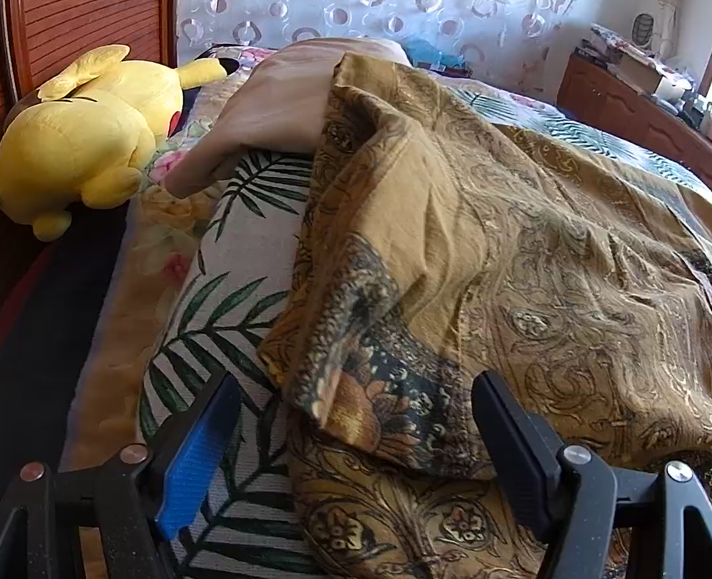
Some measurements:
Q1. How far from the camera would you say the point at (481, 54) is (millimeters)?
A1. That's 1786 mm.

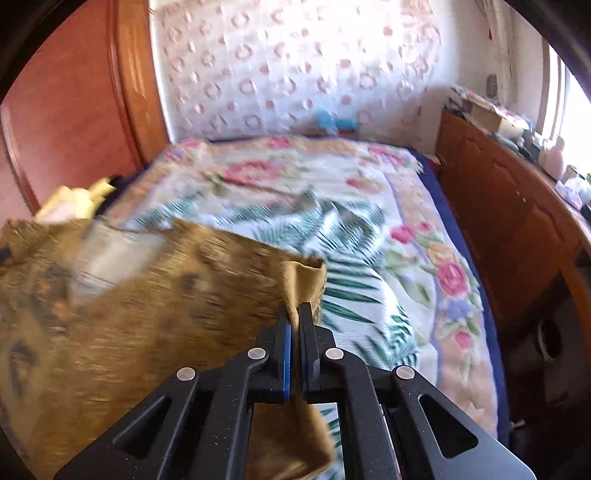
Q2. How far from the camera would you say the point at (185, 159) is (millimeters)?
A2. That's 1017 mm.

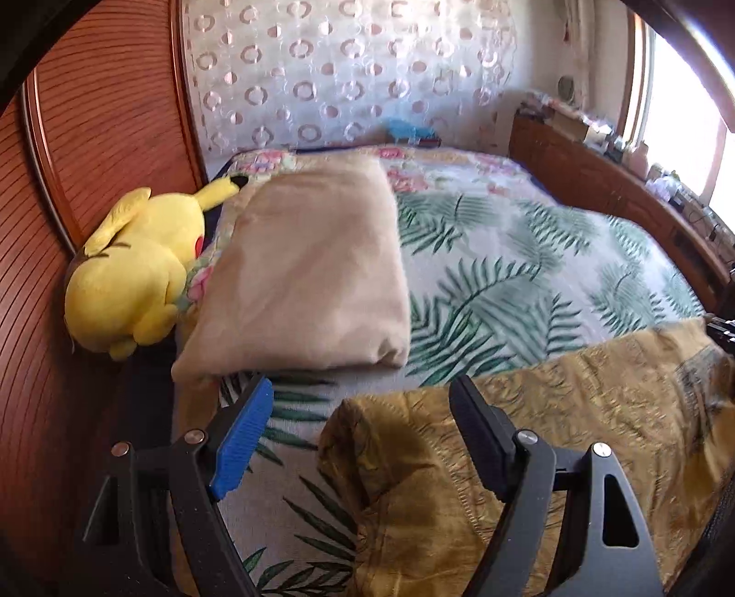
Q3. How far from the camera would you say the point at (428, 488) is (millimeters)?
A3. That's 95 mm.

